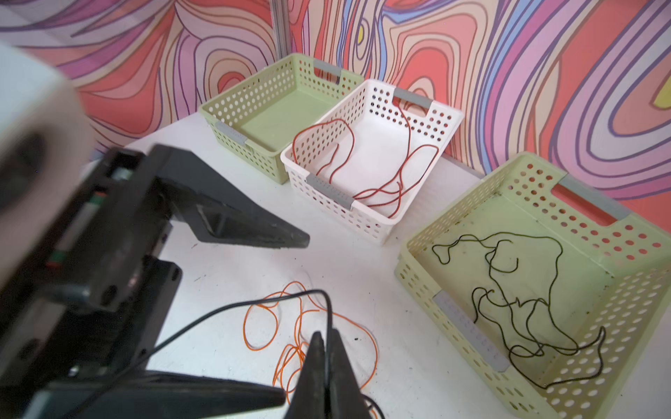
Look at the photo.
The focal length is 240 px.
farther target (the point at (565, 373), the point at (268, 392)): point at (565, 373)
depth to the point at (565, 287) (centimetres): 34
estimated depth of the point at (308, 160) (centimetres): 45
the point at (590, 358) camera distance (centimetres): 25
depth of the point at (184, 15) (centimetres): 53
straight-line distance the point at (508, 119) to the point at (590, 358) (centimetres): 34
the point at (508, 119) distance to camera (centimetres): 41
